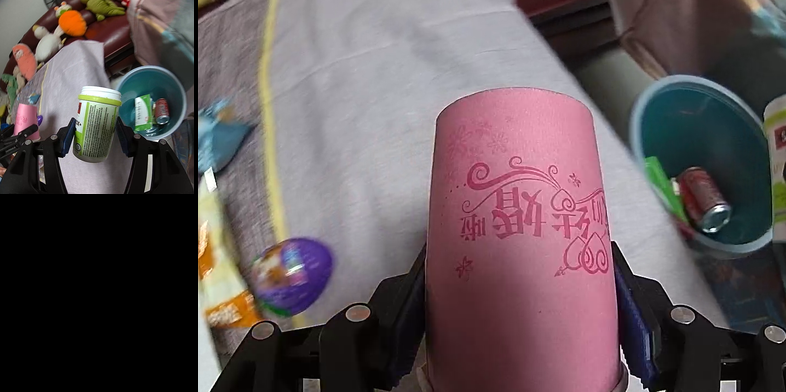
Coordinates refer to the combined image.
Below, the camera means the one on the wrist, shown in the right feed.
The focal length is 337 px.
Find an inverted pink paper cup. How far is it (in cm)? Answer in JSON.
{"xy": [523, 249], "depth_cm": 7.8}
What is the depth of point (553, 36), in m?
0.679
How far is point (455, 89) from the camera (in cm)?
25.9
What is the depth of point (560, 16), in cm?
62.0
